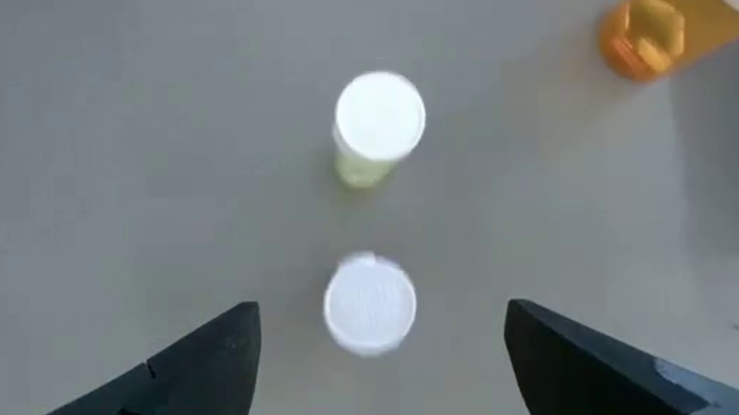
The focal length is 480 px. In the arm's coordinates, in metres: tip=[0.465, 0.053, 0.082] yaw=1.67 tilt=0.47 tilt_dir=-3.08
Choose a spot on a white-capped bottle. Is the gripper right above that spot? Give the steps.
White-capped bottle: pixel (370, 303)
Where the gripper would land: (400, 331)
Offset right in the image ≈ -0.007 m
Offset up in the image ≈ 0.007 m
Image right, in the arm's axes = (cos(yaw), sin(yaw)) = (cos(1.67), sin(1.67)) = (-0.099, 0.995)
Image up, in the arm's axes = (-sin(yaw), cos(yaw)) = (-0.995, -0.099)
Move = offset right × image right + offset up × image up = -0.007 × (-0.099, 0.995) + 0.007 × (-0.995, -0.099) = (-0.006, -0.008) m
Target = tip + move = (0.465, 0.053) + (-0.006, -0.008) = (0.459, 0.045) m
Length of the move = √((-0.006)² + (-0.008)²) = 0.010 m
Lined up (within 0.02 m)? 0.010 < 0.02, so yes
